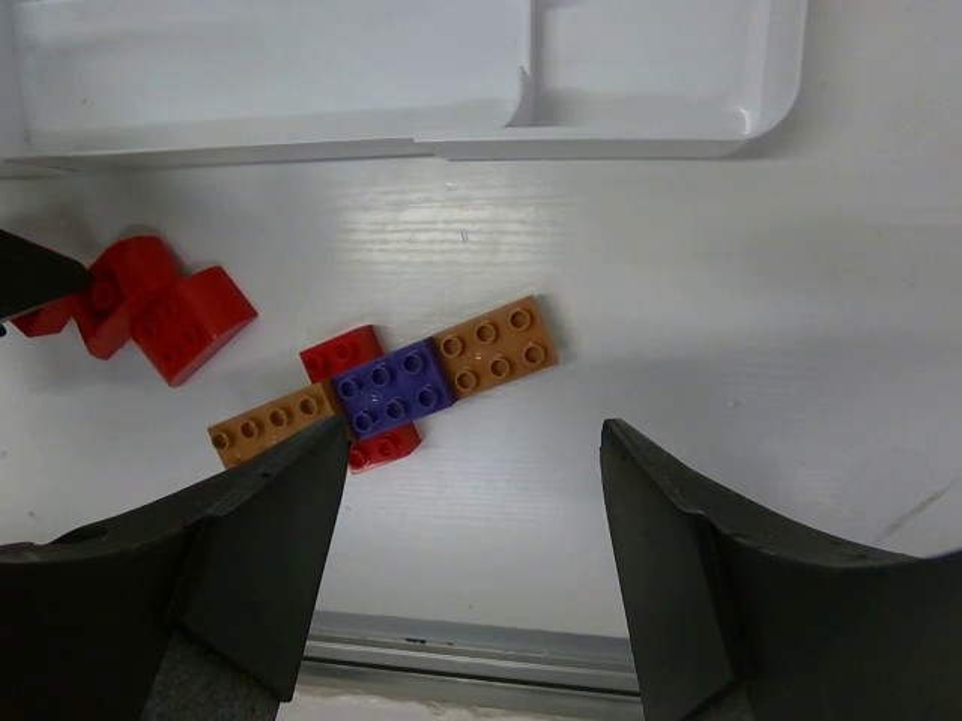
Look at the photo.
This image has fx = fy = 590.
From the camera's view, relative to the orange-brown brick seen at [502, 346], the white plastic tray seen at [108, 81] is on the left.
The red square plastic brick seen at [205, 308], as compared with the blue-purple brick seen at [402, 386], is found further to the left in the image.
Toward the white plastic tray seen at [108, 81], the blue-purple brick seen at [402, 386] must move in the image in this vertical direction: up.
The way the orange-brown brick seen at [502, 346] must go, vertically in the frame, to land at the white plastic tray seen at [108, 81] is up.
